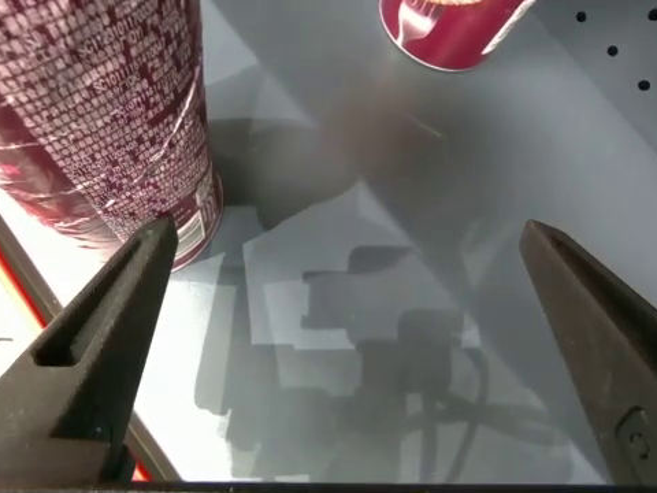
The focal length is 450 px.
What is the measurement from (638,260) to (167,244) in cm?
25.1

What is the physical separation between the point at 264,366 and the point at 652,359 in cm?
13.7

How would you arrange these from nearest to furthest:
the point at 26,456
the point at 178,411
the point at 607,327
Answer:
1. the point at 26,456
2. the point at 607,327
3. the point at 178,411

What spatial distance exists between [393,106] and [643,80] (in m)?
0.13

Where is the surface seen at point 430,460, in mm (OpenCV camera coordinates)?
(43, 90, 188)

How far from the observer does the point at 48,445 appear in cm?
6.0

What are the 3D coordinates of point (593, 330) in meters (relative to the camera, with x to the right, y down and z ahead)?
(0.053, 0.017, 0.090)

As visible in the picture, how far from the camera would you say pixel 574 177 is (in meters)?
0.25

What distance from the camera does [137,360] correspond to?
0.09m

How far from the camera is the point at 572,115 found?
261 millimetres

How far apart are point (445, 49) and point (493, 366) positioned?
0.16 metres

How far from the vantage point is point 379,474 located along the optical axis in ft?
0.60

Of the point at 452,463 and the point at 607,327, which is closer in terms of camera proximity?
the point at 607,327

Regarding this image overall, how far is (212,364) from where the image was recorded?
179mm

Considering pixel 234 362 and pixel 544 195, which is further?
pixel 544 195

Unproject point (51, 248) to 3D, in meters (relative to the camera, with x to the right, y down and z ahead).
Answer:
(-0.115, 0.001, 0.181)

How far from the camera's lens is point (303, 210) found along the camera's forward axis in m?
0.21

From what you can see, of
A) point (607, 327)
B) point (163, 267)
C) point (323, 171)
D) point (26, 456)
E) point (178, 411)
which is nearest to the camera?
point (26, 456)

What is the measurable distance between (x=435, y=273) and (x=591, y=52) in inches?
5.90

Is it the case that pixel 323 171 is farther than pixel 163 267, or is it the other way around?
pixel 323 171

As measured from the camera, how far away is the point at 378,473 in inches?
7.16

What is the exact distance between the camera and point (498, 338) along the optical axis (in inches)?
8.39

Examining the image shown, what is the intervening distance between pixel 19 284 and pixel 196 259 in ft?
0.23
